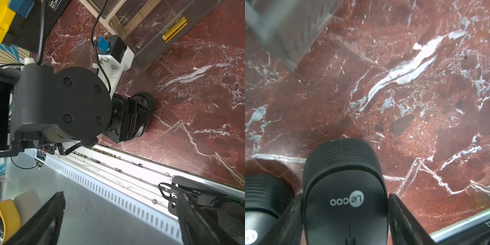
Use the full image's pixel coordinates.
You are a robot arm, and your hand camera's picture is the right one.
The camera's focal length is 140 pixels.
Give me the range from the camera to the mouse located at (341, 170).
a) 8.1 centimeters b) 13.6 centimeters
a
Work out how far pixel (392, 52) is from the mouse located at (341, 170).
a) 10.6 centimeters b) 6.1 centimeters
a
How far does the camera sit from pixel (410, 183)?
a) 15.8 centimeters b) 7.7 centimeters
a
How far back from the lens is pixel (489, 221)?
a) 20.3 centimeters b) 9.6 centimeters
a
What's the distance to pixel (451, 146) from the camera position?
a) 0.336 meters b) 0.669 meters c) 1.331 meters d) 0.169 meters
d
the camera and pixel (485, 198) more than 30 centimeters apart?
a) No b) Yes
a
